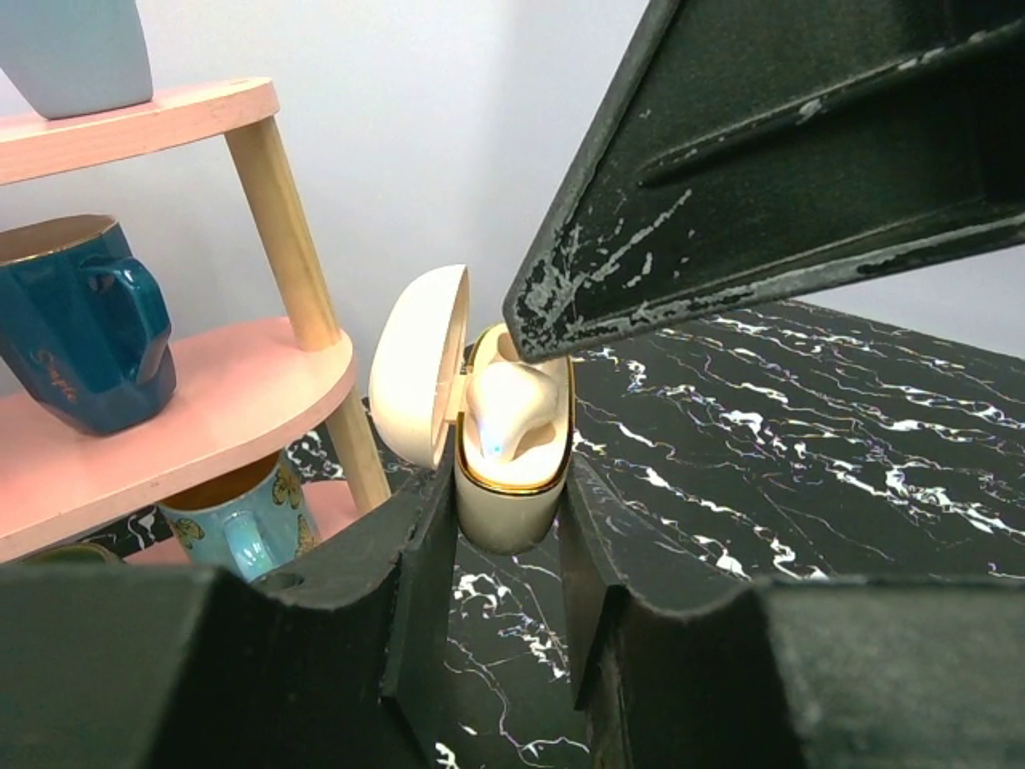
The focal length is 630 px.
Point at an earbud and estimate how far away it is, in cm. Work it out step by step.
Location: (510, 399)
Edges: (511, 362), (511, 458)
Apparent span = 458 - 362 = 96 px
Real span ≈ 1.9 cm
Distance = focal length * real span / apparent span = 630 * 1.9 / 96 = 12.5 cm
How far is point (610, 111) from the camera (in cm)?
9.3
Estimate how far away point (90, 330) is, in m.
0.327
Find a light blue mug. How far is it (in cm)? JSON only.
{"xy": [244, 521], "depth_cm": 38.1}
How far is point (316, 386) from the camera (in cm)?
38.4
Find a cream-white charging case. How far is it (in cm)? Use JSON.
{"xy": [506, 500], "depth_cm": 11.4}
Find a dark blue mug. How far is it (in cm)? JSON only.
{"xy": [84, 313], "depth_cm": 32.1}
